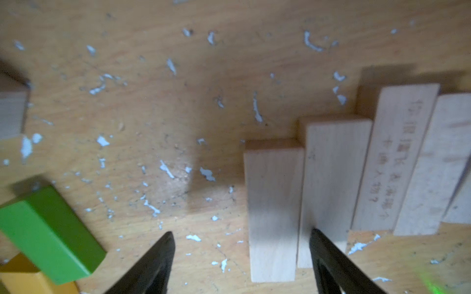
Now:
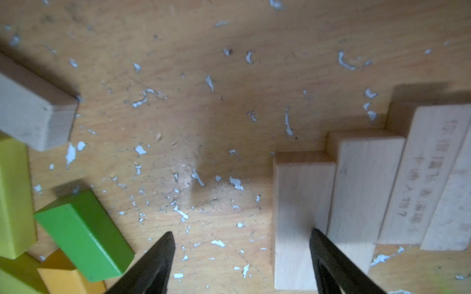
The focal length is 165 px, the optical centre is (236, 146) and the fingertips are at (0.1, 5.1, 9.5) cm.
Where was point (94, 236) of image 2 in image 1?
[56, 235]
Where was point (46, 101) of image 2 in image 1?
out of view
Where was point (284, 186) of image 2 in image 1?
[253, 175]
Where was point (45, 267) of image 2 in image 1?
[6, 271]
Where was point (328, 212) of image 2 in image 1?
[298, 199]
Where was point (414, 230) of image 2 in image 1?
[386, 216]
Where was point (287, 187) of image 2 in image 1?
[256, 175]
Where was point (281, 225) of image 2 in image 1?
[252, 216]
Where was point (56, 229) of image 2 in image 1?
[15, 230]
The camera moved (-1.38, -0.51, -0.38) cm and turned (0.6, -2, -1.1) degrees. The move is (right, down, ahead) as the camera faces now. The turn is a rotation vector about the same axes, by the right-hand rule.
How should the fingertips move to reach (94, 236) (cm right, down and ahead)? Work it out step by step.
Match in image 1: (56, 235)
Lens distortion: small
Corrected for the turn = (56, 235) rotated by (-0.6, 2, 1.1) degrees = (66, 231)
Shift in x = 66 - 94 = -28 px
Pixels from centre = 66 - 236 = -170 px
Depth = (focal length · move right - pixels from centre · move ahead) / shift = (165 · (-1.38) - (-170) · (-0.38)) / (-28) = (-227.7 - 64.6) / (-28) = -292.3 / (-28) = 10.4 cm
Right of the camera ≈ -9.0 cm
Down from the camera ≈ 5.3 cm
Offset = (right, down, depth) - fingertips = (-9.0, 5.3, 10.4) - (0.1, 5.1, 9.5) = (-9.1, 0.2, 0.9) cm
Is that point where the fingertips would close? no
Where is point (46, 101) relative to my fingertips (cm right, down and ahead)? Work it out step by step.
Match in image 1: out of view, so can't triangulate
Depth by eye ≈ 7.8 cm
Right of the camera = (x - centre x) · depth / focal length = (46 - 236) · 7.8 / 165 = -9.0 cm
Down from the camera = (y - centre y) · depth / focal length = (101 - 146) · 7.8 / 165 = -2.1 cm
Offset = (right, down, depth) - fingertips = (-9.0, -2.1, 7.8) - (0.1, 5.1, 9.5) = (-9.1, -7.2, -1.7) cm
Is that point where the fingertips would close? no
